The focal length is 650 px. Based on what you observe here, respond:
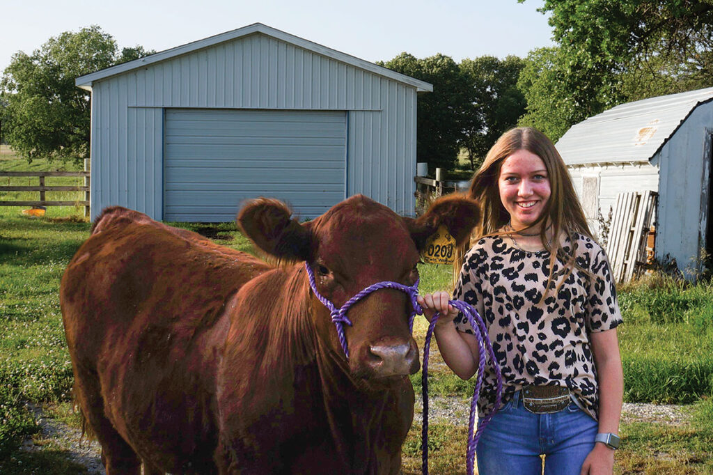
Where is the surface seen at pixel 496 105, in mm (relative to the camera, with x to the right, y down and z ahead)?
(10256, -9694, 47625)

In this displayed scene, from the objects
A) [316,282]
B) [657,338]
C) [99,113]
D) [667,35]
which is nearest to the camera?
[316,282]

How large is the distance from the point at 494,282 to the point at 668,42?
72.2 ft

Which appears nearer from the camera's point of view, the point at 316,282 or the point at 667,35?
the point at 316,282

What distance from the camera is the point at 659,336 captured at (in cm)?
740

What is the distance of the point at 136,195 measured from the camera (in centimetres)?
1738

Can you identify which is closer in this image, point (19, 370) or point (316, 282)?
point (316, 282)

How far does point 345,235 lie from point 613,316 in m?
1.04

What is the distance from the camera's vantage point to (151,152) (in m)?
17.4

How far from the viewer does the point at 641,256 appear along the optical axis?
10758 mm

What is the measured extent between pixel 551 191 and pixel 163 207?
16135 millimetres

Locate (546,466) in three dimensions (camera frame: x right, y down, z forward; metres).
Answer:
(0.71, 0.86, 2.43)

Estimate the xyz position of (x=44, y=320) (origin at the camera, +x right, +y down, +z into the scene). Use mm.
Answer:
(-3864, 1023, 8039)

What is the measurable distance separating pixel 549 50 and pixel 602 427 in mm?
30184

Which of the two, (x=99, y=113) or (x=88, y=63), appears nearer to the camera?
(x=99, y=113)

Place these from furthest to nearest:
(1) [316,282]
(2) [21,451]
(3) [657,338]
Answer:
1. (3) [657,338]
2. (2) [21,451]
3. (1) [316,282]

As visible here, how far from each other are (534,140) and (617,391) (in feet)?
3.33

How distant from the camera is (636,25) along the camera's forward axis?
63.2ft

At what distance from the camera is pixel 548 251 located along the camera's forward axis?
8.25 feet

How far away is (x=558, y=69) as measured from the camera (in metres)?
20.6

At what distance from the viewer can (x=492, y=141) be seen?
4597cm

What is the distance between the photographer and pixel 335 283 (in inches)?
89.6

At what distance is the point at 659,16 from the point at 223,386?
21001 millimetres
